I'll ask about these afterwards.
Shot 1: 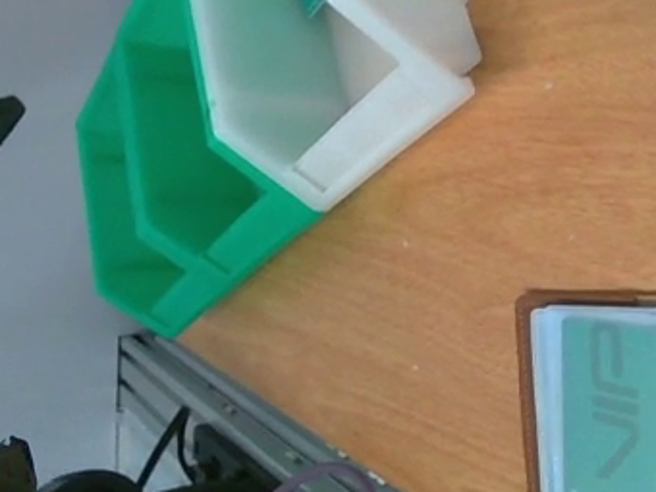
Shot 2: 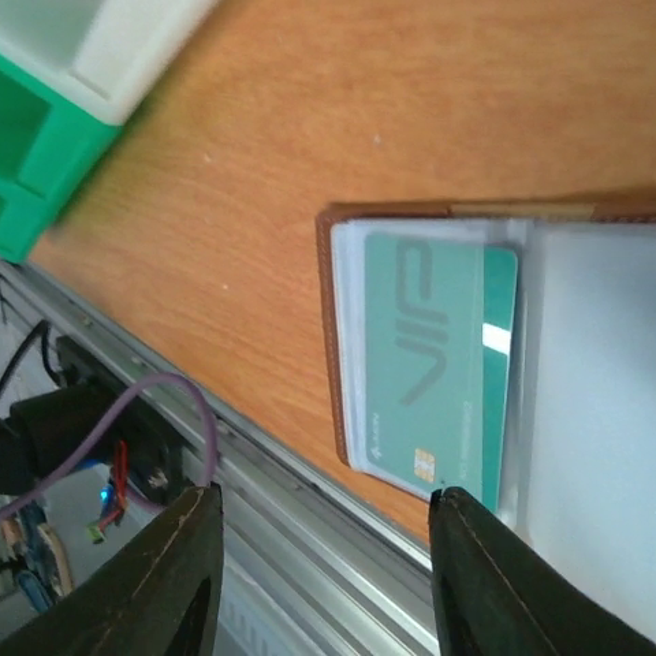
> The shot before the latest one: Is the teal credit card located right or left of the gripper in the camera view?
right
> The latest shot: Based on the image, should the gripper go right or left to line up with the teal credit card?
right
